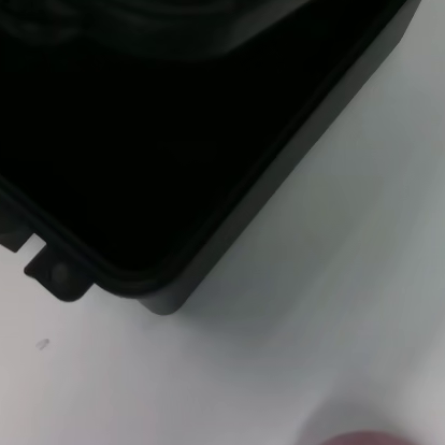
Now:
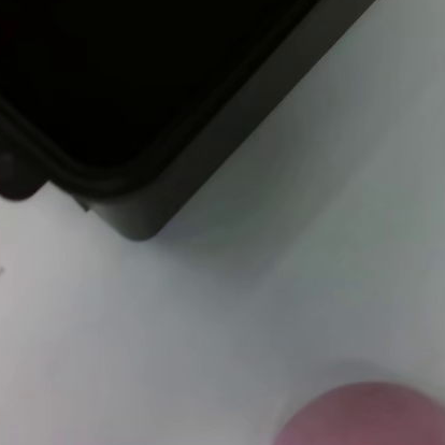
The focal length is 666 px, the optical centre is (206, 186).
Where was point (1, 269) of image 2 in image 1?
[46, 341]
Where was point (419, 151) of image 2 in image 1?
[401, 222]
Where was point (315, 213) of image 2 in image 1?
[313, 280]
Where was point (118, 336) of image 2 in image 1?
[148, 396]
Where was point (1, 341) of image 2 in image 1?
[48, 404]
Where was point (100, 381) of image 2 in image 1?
[134, 436]
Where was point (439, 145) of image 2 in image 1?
[418, 217]
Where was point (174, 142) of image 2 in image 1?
[192, 245]
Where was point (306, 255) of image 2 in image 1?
[307, 318]
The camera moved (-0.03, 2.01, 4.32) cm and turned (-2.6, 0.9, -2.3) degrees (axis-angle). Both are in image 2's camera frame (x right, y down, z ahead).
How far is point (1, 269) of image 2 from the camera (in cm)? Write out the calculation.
Same point in image 1: (46, 341)
Lens distortion: small
With the camera's turn undone = (46, 341) rotated by (2.6, -0.9, 2.3) degrees = (31, 303)
Shift in y = 303 - 269 = 34 px
Pixels from centre = 303 - 186 = 117 px
Depth = (focal length × move down - pixels from centre × move ahead) / shift = (666 × 2.01 - 117 × 4.32) / 34 = (1338.66 - 505.44) / 34 = 833.22 / 34 = 24.5 cm
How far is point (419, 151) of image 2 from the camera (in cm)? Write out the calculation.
Same point in image 1: (401, 222)
Lens distortion: small
With the camera's turn undone = (401, 222) rotated by (2.6, -0.9, 2.3) degrees = (388, 199)
Shift in y = 199 - 151 = 48 px
Pixels from centre = 199 - 186 = 13 px
Depth = (focal length × move down - pixels from centre × move ahead) / shift = (666 × 2.01 - 13 × 4.32) / 48 = (1338.66 - 56.16) / 48 = 1282.5 / 48 = 26.7 cm
